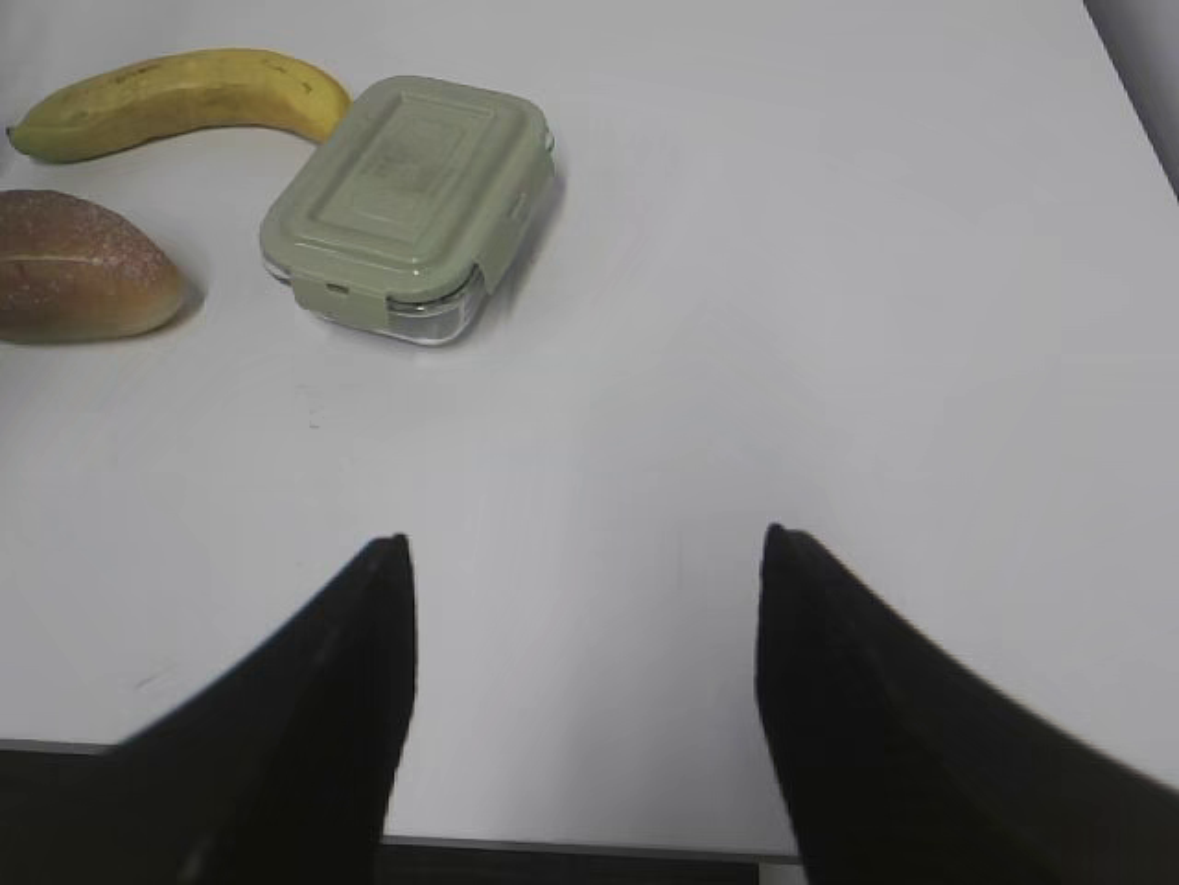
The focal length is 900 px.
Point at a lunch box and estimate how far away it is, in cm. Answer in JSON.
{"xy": [409, 205], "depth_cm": 40.4}
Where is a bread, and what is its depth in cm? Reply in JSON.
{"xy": [83, 266], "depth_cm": 39.9}
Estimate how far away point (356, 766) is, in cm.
9.4
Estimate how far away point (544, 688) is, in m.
0.34
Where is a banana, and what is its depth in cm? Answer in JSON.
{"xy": [177, 94], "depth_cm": 50.1}
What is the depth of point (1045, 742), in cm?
7.4
